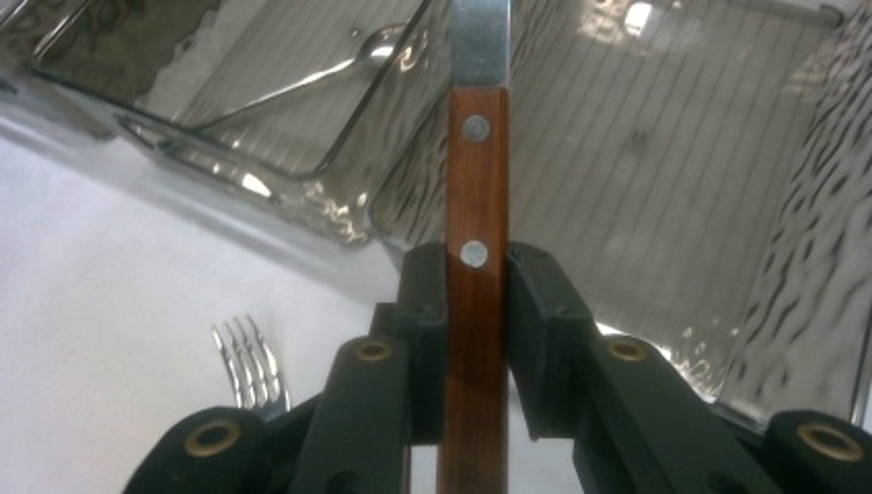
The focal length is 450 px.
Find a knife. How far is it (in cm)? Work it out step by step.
Pixel: (476, 206)
Opposite edges: (446, 246), (506, 247)
Span in pixels = √((506 − 446)² + (247 − 246)²) = 60 px
Actual span ≈ 1.1 cm
Depth = focal length × actual span / span in pixels = 450 × 1.1 / 60 = 8.3 cm
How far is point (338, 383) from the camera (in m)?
0.060
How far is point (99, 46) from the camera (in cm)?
21.8
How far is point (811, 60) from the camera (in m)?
0.245
